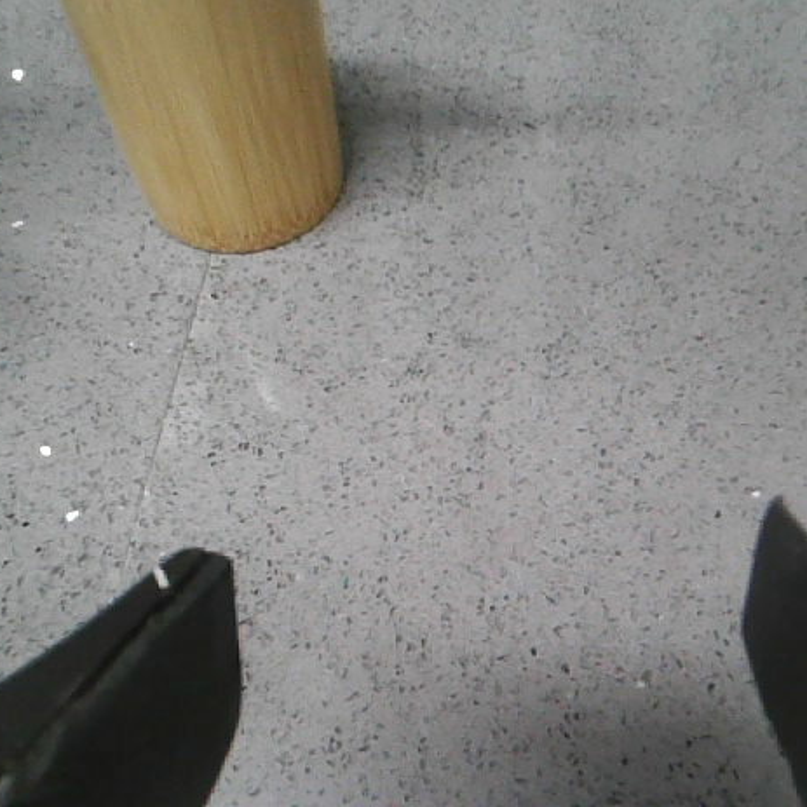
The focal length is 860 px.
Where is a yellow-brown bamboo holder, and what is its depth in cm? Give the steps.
Location: (206, 58)
Edge pixels: (110, 116), (330, 86)
Size in the image = √((330 - 110)² + (116 - 86)²) = 222 px
Physical size ≈ 7.4 cm
Depth = focal length · physical size / size in the image = 860 · 7.4 / 222 = 28.7 cm
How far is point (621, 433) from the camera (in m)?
0.294
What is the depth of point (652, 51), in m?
0.403
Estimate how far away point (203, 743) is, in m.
0.103
